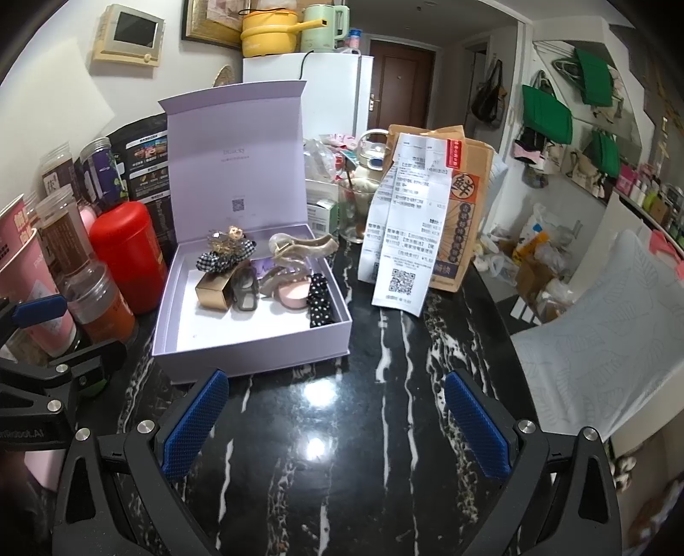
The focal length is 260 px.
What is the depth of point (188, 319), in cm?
32.5
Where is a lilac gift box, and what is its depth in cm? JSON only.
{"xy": [236, 153], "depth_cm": 34.5}
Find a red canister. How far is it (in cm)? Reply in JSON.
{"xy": [124, 242], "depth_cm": 25.3}
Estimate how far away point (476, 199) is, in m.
0.296
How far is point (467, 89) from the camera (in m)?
2.034
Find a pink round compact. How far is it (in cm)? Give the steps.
Location: (293, 294)
Edges: (279, 299), (308, 292)
Span in pixels = √((308 − 279)² + (299 − 292)²) = 30 px
Actual span ≈ 4.0 cm
Distance from the camera = focal length × actual span ÷ span in pixels = 260 × 4.0 ÷ 30 = 34.7 cm
